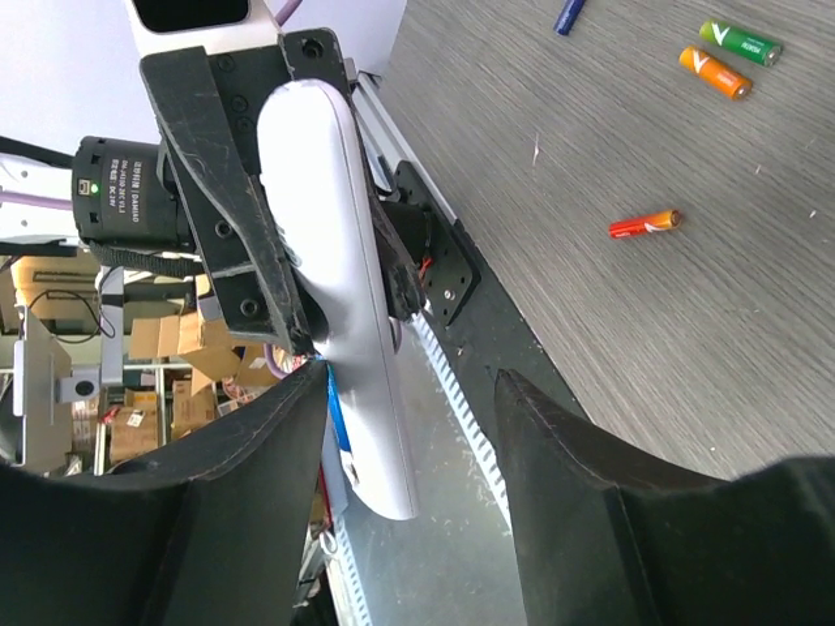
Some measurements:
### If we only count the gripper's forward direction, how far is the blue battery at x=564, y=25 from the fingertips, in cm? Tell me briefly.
Estimated 29.7 cm.

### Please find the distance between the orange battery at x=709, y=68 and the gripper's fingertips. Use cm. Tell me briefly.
Around 23.6 cm, I'd say.

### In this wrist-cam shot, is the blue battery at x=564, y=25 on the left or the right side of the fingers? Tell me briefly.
Easy: right.

